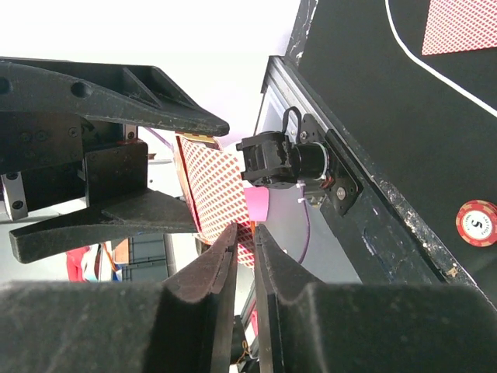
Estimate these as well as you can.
the red chip forward separation from fingertips along the tool axis: 8.2 cm
the red chip left or right of hand: Right
